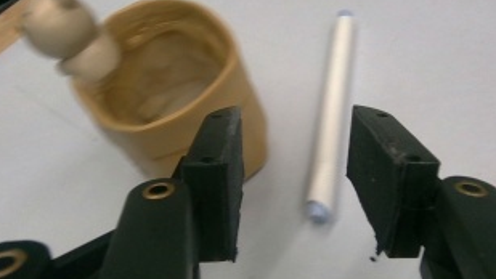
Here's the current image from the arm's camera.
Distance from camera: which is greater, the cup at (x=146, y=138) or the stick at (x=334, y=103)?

The stick

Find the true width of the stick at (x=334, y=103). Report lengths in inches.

0.6 in

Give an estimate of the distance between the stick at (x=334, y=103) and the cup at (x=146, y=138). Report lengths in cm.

11.4 cm

